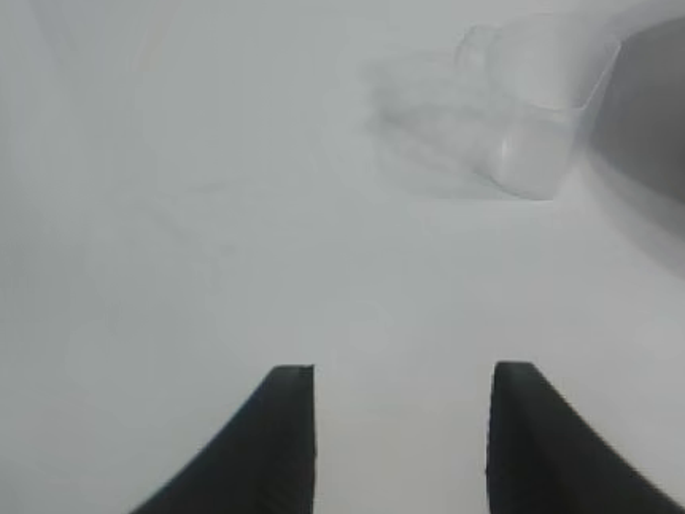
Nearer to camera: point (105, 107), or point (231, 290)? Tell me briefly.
Point (231, 290), I think.
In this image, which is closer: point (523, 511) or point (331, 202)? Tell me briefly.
Point (523, 511).
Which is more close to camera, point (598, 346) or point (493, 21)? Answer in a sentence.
It looks like point (598, 346) is nearer.
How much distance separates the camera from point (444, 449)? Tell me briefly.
Depth: 0.365 m.
